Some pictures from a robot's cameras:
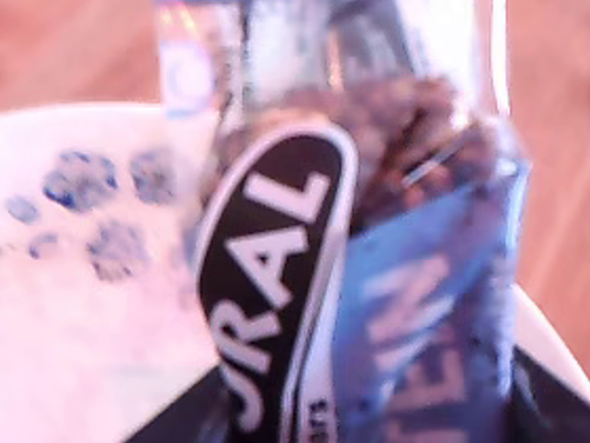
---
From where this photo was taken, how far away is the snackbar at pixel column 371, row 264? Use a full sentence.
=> Relative to the camera, the snackbar at pixel column 371, row 264 sits at a depth of 10.3 cm.
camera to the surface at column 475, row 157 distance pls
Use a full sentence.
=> Relative to the camera, the surface at column 475, row 157 sits at a depth of 10.7 cm.
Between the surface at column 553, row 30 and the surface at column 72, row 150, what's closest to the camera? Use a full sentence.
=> When the surface at column 553, row 30 and the surface at column 72, row 150 are compared by distance to the camera, the closer is the surface at column 72, row 150.
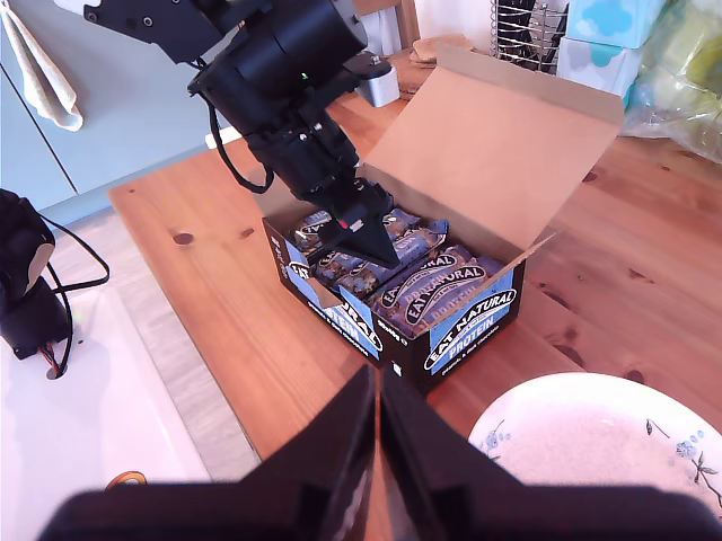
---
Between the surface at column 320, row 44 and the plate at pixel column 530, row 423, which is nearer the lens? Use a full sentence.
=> Of the plate at pixel column 530, row 423 and the surface at column 320, row 44, the camera is closer to the surface at column 320, row 44.
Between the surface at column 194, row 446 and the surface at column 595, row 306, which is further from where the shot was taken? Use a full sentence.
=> Comparing the surface at column 194, row 446 and the surface at column 595, row 306, the more distant object is the surface at column 595, row 306.
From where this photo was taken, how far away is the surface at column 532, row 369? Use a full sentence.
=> The surface at column 532, row 369 sits 46.5 cm from the camera.
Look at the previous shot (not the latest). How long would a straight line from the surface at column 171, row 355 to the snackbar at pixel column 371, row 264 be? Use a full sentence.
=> Going straight from the surface at column 171, row 355 to the snackbar at pixel column 371, row 264 covers 11.4 cm.
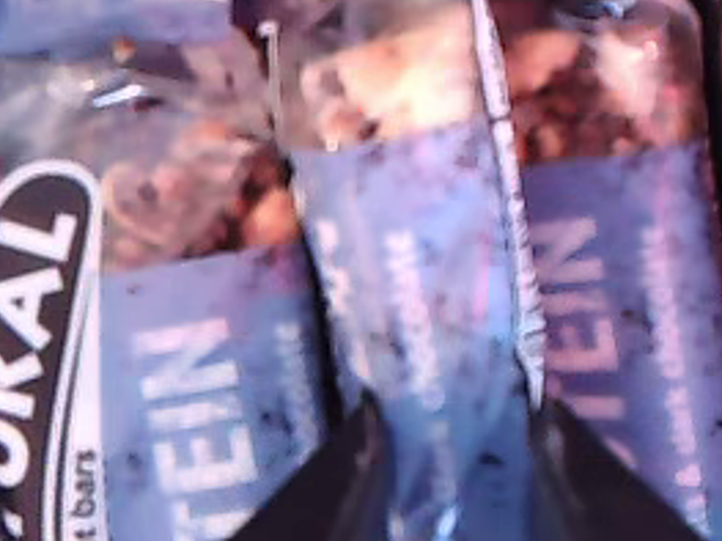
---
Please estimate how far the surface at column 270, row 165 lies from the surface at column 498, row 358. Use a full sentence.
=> distance from the surface at column 270, row 165 to the surface at column 498, row 358 is roughly 3.0 cm
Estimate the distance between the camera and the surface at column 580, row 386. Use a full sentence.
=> The photo places the surface at column 580, row 386 at a depth of 13.1 cm.
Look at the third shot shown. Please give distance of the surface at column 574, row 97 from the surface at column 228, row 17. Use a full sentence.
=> Taking depth into account, the surface at column 574, row 97 and the surface at column 228, row 17 are 3.6 cm apart.
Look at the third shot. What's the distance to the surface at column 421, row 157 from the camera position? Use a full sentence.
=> The surface at column 421, row 157 sits 11.8 cm from the camera.
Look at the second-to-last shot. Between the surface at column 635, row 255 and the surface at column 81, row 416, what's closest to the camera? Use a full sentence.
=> Of the surface at column 635, row 255 and the surface at column 81, row 416, the camera is closer to the surface at column 81, row 416.
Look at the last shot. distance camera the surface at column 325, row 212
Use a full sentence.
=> The surface at column 325, row 212 is at a depth of 12.2 cm.
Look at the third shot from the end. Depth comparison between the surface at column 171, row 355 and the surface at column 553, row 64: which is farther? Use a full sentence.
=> Measured from the camera, the farther of the surface at column 171, row 355 and the surface at column 553, row 64 is the surface at column 553, row 64.
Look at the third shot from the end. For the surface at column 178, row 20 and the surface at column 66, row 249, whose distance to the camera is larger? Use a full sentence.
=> Checking the surface at column 178, row 20 against the surface at column 66, row 249, the farther from the camera turns out to be the surface at column 66, row 249.
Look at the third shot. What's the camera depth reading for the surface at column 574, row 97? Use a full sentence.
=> As far as I can tell, the surface at column 574, row 97 is 12.6 cm from the camera.
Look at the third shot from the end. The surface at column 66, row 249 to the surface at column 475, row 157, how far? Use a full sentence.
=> A straight line from the surface at column 66, row 249 to the surface at column 475, row 157 would be 12.7 cm long.
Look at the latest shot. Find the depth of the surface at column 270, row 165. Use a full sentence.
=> The distance between the lens and the surface at column 270, row 165 is 12.7 cm.
